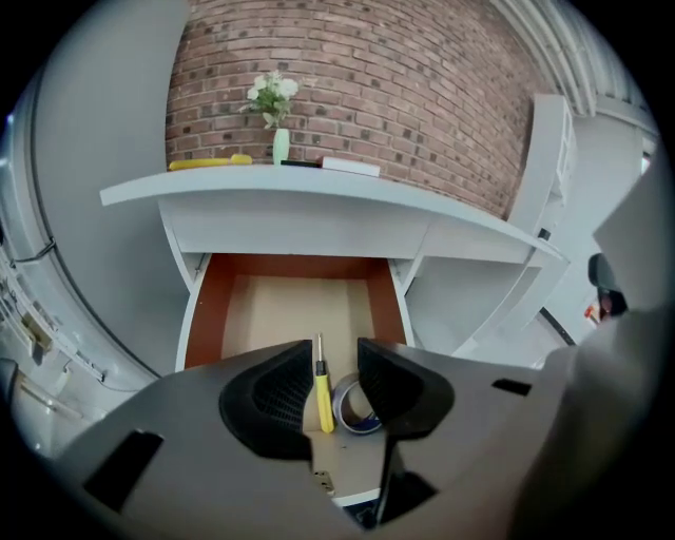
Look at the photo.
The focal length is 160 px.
Q1. For this image, is the camera closer to the drawer floor seen at (296, 307) or not, when compared with the tape roll seen at (357, 409)? (Y/N)
A1. N

Q2. For this image, is the camera closer to pixel (286, 312) or not, when compared with the screwdriver seen at (323, 390)? (Y/N)
A2. N

Q3. For this image, is the camera closer to the green vase seen at (281, 147) or not, when compared with pixel (399, 317)? (Y/N)
A3. N

Q4. For this image, is the camera closer to pixel (436, 294) or not, when compared with pixel (389, 278)? (Y/N)
A4. N

Q5. For this image, is the camera closer to pixel (278, 343) or not, when compared with pixel (292, 270)? (Y/N)
A5. Y

Q6. Give me the depth of pixel (435, 145). [centimeters] Tell me briefly.
A6. Pixel (435, 145) sits about 57.4 cm away.

Q7. Find the real distance, not the image one, between the screwdriver seen at (323, 390) and the green vase seen at (281, 147). [centimeters] Tell me briefly.
A7. Close to 65.2 cm.

Q8. Report the point-to-point distance between pixel (292, 270) and the tape roll seen at (357, 409). [centimeters] Tell me briefly.
A8. roughly 25.8 cm

